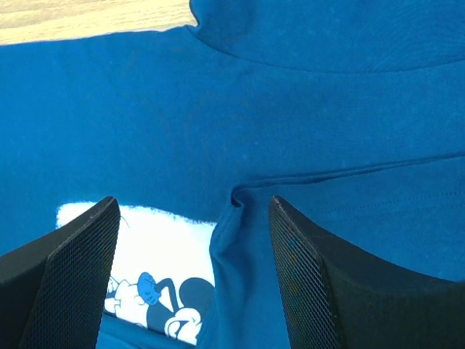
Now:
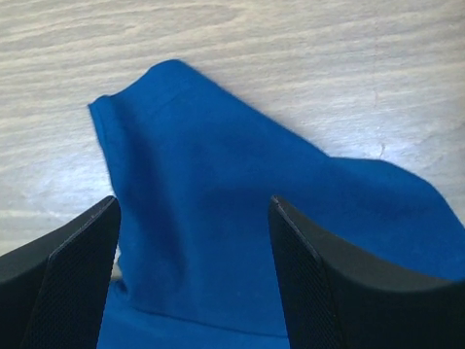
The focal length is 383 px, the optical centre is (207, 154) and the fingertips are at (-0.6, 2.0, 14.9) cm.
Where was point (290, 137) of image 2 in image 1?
out of view
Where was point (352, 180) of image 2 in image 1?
out of view
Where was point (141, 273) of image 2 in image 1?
[212, 1]
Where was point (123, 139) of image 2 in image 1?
out of view
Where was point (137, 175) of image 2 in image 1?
out of view
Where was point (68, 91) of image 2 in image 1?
out of view
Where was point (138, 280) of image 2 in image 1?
[209, 8]
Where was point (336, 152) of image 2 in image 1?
out of view
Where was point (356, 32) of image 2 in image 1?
out of view
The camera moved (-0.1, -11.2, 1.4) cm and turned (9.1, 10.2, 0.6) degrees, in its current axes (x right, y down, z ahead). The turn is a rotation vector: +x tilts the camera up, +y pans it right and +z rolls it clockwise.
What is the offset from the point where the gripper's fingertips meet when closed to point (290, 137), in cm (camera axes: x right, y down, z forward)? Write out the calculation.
In image 1: out of view, so can't triangulate
Depth by eye: about 20.5 cm
Right of the camera = (x - centre x) * depth / focal length = (290 - 207) * 20.5 / 383 = 4.4 cm
Down from the camera = (y - centre y) * depth / focal length = (137 - 154) * 20.5 / 383 = -0.9 cm
From the fingertips = (right, down, depth) - fingertips = (4.4, -0.9, 20.5) - (-0.6, 2.0, 14.9) = (5.0, -2.9, 5.6) cm
Would the fingertips close on that exact spot? no
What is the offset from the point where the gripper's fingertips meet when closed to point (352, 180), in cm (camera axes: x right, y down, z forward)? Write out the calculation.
In image 1: out of view, so can't triangulate
Depth by eye: about 20.0 cm
Right of the camera = (x - centre x) * depth / focal length = (352 - 207) * 20.0 / 383 = 7.6 cm
Down from the camera = (y - centre y) * depth / focal length = (180 - 154) * 20.0 / 383 = 1.4 cm
From the fingertips = (right, down, depth) - fingertips = (7.6, 1.4, 20.0) - (-0.6, 2.0, 14.9) = (8.2, -0.6, 5.1) cm
Would the fingertips close on that exact spot? no
